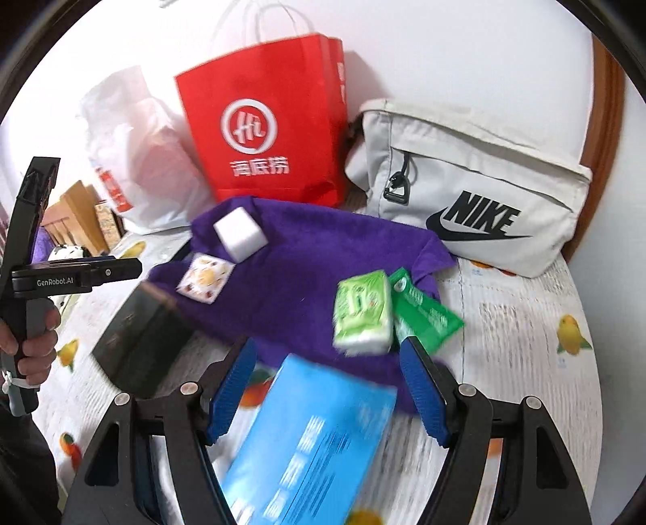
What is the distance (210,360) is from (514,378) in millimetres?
329

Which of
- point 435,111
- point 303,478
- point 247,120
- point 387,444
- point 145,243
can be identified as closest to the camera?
point 303,478

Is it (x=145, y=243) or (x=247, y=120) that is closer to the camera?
(x=247, y=120)

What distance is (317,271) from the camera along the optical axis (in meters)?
0.30

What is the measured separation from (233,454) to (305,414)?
4.19 inches

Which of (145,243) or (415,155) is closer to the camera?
(415,155)

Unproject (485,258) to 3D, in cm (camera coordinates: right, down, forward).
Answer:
(20.7, -2.1, 28.2)

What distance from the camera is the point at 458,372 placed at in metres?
0.21

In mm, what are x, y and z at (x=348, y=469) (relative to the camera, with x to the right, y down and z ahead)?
(13, 123, 120)

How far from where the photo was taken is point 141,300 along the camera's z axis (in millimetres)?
221

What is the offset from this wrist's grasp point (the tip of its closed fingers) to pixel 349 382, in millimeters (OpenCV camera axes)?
(13, 39, 32)

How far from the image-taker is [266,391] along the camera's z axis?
216 millimetres

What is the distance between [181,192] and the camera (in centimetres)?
36.5

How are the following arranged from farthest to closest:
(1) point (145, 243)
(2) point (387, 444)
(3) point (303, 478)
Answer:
(1) point (145, 243) → (2) point (387, 444) → (3) point (303, 478)

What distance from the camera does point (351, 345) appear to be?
0.22 metres

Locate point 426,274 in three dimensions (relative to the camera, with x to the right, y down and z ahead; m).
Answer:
(0.105, -0.001, 0.251)

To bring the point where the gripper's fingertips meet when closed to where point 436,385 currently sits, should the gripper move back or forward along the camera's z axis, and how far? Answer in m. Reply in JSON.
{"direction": "back", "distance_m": 0.055}

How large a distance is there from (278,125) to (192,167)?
20.0cm

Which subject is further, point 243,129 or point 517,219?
point 243,129

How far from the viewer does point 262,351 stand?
0.690ft

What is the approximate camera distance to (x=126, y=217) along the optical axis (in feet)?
1.17

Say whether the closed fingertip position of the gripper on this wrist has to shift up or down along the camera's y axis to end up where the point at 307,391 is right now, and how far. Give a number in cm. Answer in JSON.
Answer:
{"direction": "down", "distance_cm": 4.5}

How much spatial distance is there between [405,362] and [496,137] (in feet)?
0.91

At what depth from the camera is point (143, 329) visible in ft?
0.65

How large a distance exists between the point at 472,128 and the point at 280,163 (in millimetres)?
259

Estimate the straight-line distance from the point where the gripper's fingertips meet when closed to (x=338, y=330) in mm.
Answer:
100

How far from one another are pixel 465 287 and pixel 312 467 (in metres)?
0.26
